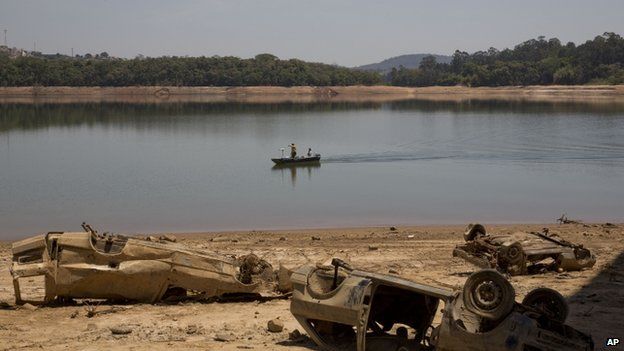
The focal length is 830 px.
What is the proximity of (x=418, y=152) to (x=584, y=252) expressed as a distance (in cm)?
4030

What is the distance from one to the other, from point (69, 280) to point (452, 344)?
7.04 meters

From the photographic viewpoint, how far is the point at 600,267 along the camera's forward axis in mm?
16953

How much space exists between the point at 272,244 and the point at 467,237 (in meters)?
5.76

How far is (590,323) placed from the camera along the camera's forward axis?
1227 centimetres

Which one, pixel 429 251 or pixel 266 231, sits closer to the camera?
pixel 429 251

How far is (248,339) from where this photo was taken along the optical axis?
1179cm

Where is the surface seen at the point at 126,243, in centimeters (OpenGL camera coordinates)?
(-312, -114, -1391)

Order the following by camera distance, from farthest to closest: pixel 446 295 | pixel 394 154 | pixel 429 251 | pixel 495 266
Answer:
pixel 394 154 > pixel 429 251 > pixel 495 266 > pixel 446 295

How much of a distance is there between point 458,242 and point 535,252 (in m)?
5.35

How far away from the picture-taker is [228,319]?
12.9m

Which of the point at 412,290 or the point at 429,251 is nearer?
the point at 412,290

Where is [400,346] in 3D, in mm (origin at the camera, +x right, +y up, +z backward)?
(1097, -2119, -10250)

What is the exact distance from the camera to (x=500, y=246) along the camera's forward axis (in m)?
16.0

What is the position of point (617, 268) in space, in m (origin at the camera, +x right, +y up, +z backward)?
(6.24, -1.90, -16.91)

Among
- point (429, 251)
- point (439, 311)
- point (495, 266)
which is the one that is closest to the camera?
point (439, 311)

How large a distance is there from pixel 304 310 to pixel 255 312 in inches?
104

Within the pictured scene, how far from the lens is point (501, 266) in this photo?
52.2 feet

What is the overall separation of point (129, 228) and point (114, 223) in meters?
1.13

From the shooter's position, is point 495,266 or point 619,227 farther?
point 619,227

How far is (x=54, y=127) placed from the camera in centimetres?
7850

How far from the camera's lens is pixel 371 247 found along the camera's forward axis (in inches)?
792

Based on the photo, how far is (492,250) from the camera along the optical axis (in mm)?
16156
